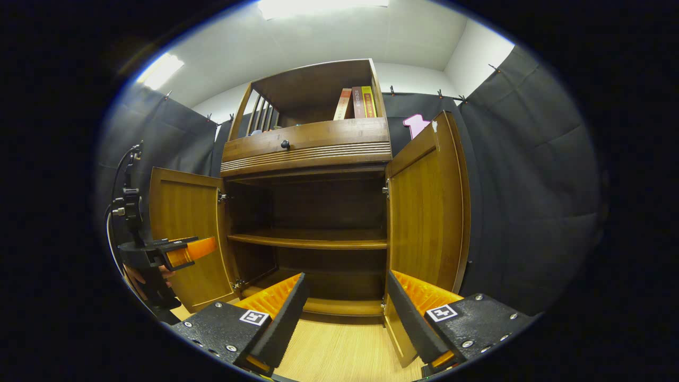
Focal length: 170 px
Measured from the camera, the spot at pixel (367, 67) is 55.3 cm away.
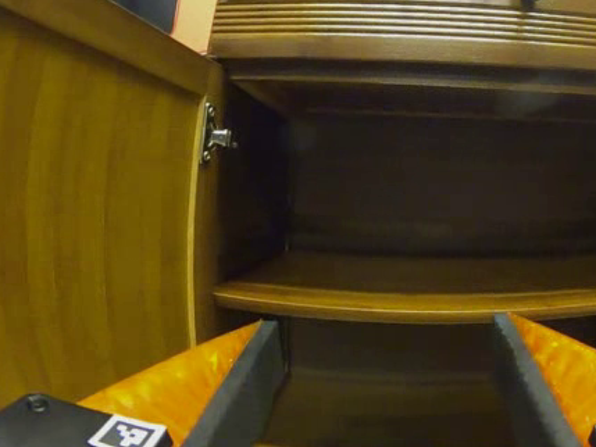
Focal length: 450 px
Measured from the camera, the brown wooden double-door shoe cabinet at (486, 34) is 30.1 cm away.
